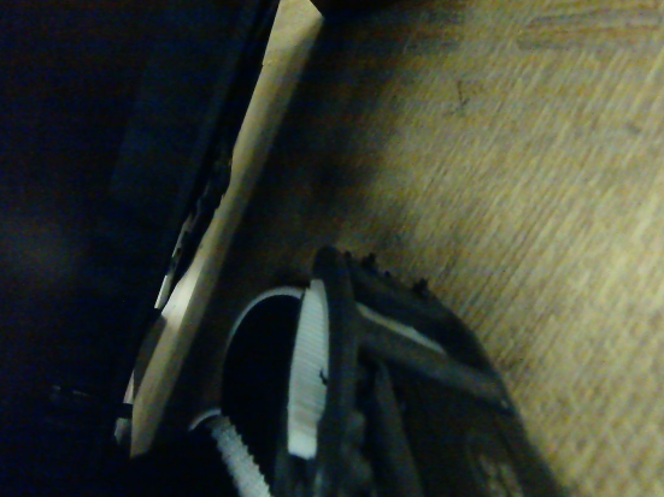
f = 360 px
The camera sees the spot at (340, 159) at a depth of 14.2 cm.
Looking at the spot at (410, 274) and the spot at (406, 18), what sits nearer the lens is the spot at (410, 274).
From the camera's viewpoint, the farther of the spot at (352, 39) and the spot at (363, 185) is the spot at (352, 39).
The depth of the spot at (374, 41) is 14.7 cm.
